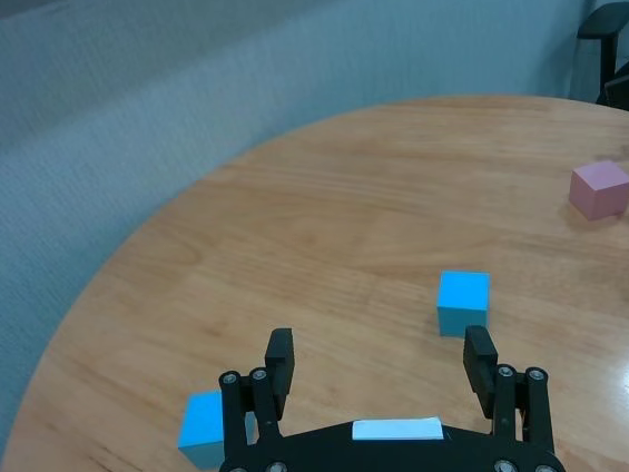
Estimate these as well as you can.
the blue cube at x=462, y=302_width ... 30 mm
